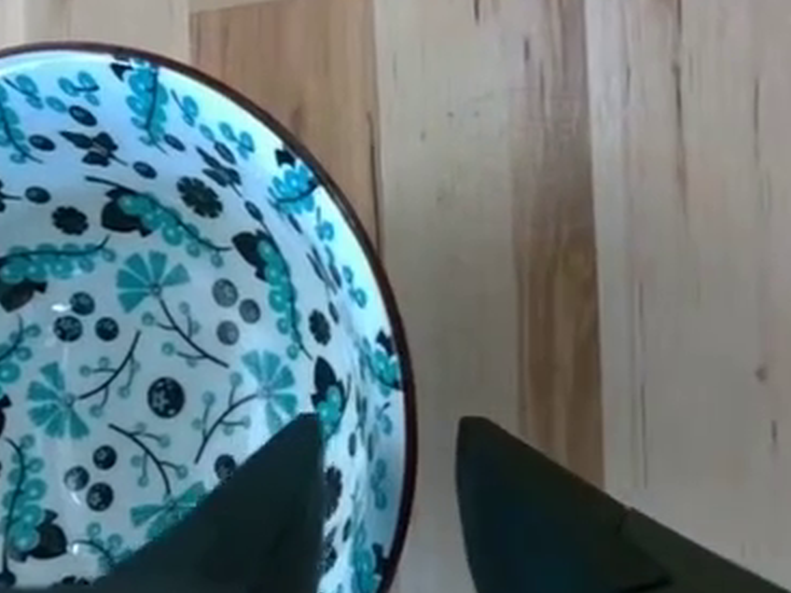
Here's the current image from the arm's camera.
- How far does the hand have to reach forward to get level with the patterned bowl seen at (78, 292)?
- Measured along the approach axis, the fingertips are short of the patterned bowl seen at (78, 292) by 1.8 in.
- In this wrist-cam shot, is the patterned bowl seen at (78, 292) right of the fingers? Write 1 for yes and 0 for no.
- 0
